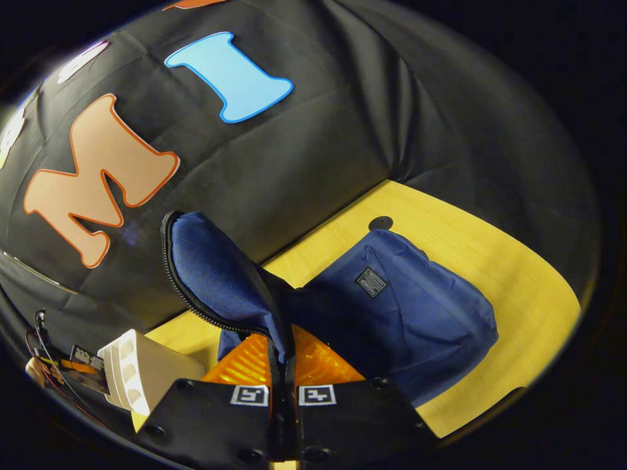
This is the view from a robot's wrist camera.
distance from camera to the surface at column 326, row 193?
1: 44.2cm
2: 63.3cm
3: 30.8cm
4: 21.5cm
1
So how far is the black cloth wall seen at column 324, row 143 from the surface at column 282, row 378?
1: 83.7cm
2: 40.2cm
2
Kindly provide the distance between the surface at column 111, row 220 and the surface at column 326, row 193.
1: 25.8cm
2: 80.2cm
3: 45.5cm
3
